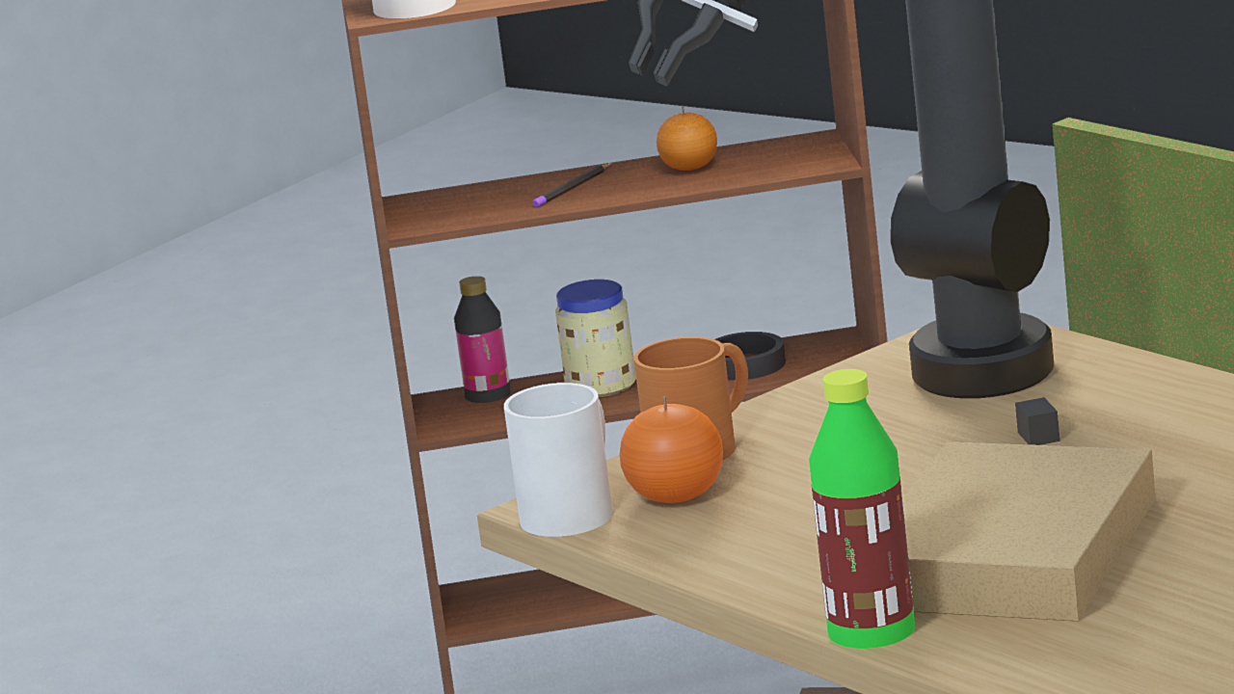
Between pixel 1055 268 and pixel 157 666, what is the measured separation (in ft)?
5.713

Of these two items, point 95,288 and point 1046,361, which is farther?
point 95,288

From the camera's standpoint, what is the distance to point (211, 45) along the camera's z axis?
21.908ft

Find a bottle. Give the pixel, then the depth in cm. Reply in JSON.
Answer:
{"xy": [860, 520], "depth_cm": 257.9}

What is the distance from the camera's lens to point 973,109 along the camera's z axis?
116.80 inches

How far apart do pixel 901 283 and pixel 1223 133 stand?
2.333ft

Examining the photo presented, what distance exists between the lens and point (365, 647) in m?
4.923

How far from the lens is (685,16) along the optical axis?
6.982 meters

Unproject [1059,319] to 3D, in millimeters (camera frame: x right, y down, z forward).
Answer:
(674, -42, 5759)

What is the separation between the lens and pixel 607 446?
5.487 m

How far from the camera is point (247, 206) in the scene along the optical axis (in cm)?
679.3

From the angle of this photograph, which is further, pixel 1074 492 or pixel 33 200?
pixel 33 200

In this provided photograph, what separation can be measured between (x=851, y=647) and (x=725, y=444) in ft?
1.259

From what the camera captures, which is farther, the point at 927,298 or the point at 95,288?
the point at 95,288

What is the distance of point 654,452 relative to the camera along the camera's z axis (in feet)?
9.380

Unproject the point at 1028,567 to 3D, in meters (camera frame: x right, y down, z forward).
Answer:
(0.284, 0.152, 2.611)

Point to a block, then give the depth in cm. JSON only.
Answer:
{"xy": [1037, 421], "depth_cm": 291.4}

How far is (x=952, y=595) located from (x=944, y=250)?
43.9 centimetres

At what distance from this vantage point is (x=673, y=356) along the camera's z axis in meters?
3.000
